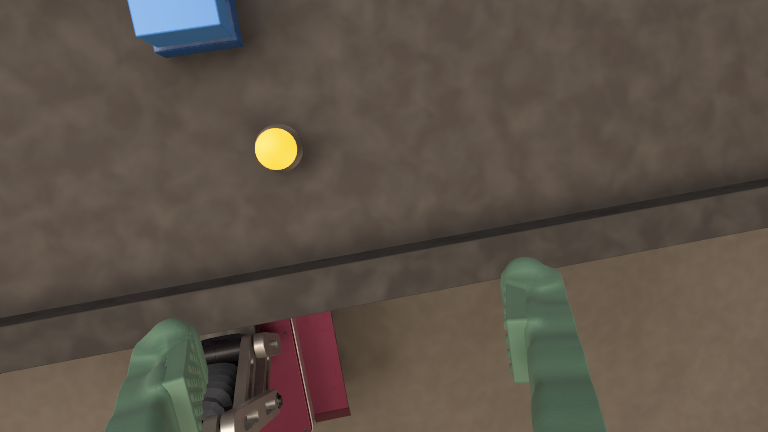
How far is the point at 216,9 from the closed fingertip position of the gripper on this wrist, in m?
0.488

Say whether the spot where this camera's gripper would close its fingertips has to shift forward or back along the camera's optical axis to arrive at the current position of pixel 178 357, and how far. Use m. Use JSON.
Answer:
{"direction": "back", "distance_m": 0.027}

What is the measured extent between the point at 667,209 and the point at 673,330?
1261mm

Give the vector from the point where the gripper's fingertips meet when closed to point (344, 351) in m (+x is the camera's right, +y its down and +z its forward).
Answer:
(-0.115, 0.395, 1.469)

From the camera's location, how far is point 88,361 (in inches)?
61.35

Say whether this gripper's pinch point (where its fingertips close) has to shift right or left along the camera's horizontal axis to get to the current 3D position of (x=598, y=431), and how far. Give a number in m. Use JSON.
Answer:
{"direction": "right", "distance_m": 0.046}

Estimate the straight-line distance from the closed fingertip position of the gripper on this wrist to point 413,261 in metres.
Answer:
0.516

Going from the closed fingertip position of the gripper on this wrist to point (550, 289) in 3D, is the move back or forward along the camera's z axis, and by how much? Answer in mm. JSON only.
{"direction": "back", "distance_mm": 22}

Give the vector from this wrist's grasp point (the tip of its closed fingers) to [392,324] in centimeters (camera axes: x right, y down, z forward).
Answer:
(3.7, 31.0, 147.2)

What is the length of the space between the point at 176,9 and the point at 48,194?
0.313 m

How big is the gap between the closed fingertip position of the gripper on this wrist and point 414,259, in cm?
51.6

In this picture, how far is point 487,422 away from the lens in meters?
1.730

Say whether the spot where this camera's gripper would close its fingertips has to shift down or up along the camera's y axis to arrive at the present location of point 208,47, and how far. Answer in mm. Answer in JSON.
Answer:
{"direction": "up", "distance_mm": 242}

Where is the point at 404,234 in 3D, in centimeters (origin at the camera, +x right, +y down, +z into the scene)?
(2.9, 2.6, 72.8)

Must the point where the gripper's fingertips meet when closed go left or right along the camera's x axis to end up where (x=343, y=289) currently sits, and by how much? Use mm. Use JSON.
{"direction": "left", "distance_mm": 43}

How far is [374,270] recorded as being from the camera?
679 mm

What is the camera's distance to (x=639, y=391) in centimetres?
177.3

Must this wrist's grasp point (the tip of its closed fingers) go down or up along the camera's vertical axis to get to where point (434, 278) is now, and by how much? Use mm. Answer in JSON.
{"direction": "down", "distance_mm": 49}

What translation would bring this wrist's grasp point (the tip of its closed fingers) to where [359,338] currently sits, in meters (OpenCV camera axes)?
(-0.068, 0.354, 1.468)

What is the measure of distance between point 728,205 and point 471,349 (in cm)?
108.2
